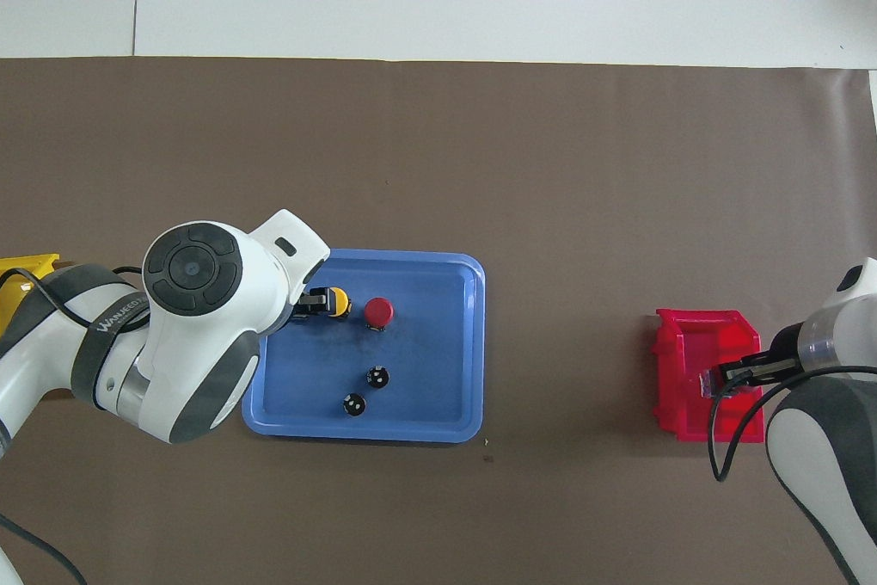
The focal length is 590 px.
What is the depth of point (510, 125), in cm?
88.8
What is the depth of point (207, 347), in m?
0.436
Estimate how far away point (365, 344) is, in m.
0.850
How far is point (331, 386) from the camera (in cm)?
84.4
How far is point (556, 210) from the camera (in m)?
0.877
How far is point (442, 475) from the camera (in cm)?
83.4
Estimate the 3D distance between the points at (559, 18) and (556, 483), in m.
0.702
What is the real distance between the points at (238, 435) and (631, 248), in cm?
63.5
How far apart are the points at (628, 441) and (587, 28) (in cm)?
62.7
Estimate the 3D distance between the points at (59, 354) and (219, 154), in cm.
51.3
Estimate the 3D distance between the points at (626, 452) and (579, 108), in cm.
51.1
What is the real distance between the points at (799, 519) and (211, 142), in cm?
99.9
